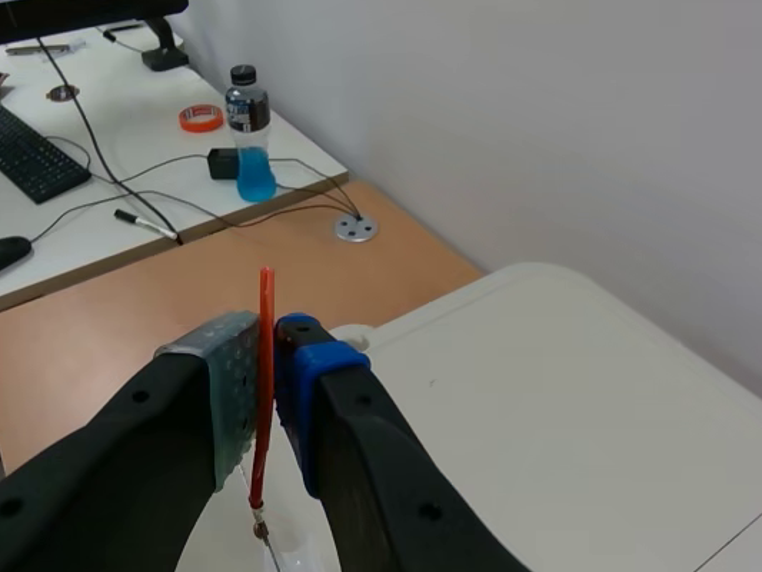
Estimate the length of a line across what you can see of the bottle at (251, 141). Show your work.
True span ≈ 22.3 cm
Edges: (242, 65), (259, 201)
Span in the image = √((259 − 242)² + (201 − 65)²) = 137 px
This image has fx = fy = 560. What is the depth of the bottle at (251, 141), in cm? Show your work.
Distance from the camera = focal length × true span ÷ span in the image = 560 × 22.3 ÷ 137 = 91.2 cm
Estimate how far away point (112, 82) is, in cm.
130.3
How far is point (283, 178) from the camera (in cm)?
101.2
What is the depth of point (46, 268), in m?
0.855
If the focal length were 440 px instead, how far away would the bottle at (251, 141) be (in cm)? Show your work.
Distance from the camera = focal length × true span ÷ span in the image = 440 × 22.3 ÷ 137 = 71.6 cm
